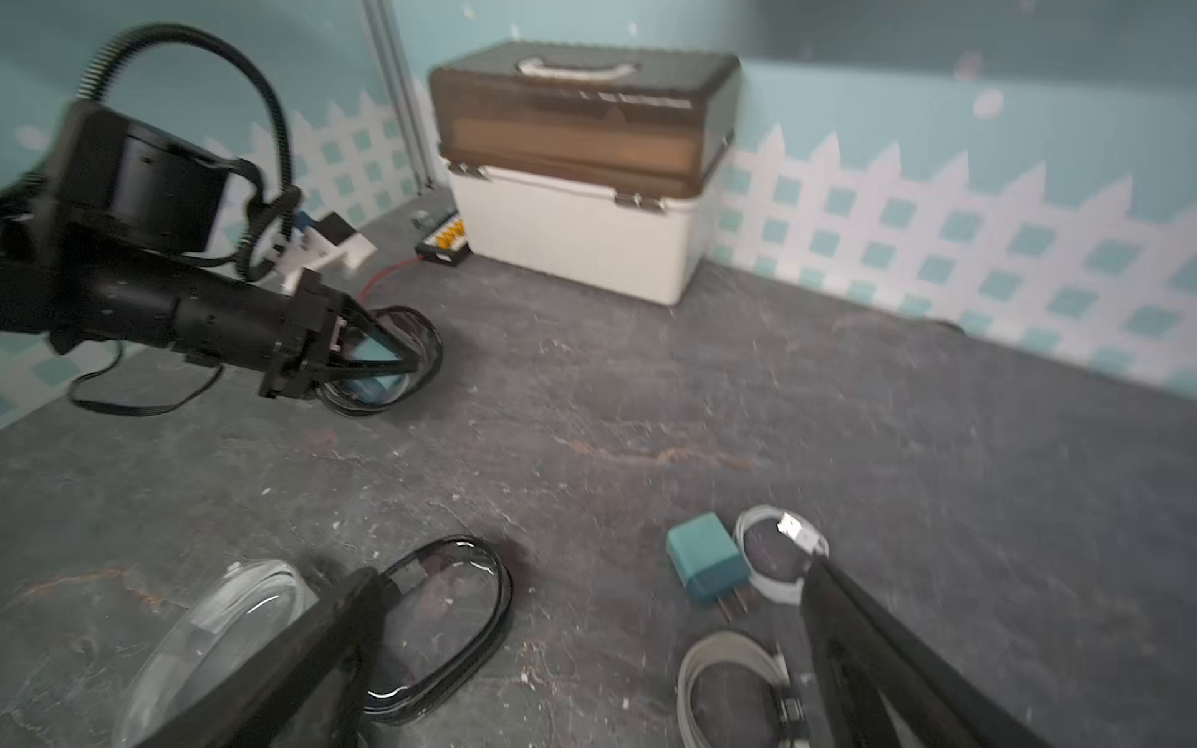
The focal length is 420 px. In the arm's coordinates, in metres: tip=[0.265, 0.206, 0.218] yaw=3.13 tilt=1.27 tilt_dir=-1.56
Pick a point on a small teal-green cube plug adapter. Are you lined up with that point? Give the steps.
Small teal-green cube plug adapter: pixel (708, 562)
Where the gripper would land if it went straight down: (615, 740)
Error right in the image ≈ 0.067 m
Error up in the image ≈ 0.084 m
Image right, in the arm's axes = (cos(yaw), sin(yaw)) = (cos(3.13), sin(3.13)) = (-1.000, 0.012)
Image up, in the arm's axes = (-sin(yaw), cos(yaw)) = (-0.012, -1.000)
Move = error right * image right + error up * image up = 0.067 * (-1.000, 0.012) + 0.084 * (-0.012, -1.000) = (-0.068, -0.083) m
Goal = tip + move = (0.265, 0.206) + (-0.068, -0.083) = (0.197, 0.123) m
Distance to move = sqrt((-0.068)^2 + (-0.083)^2) = 0.107 m
Lined up (within 0.02 m)? 0.107 >= 0.02, so no
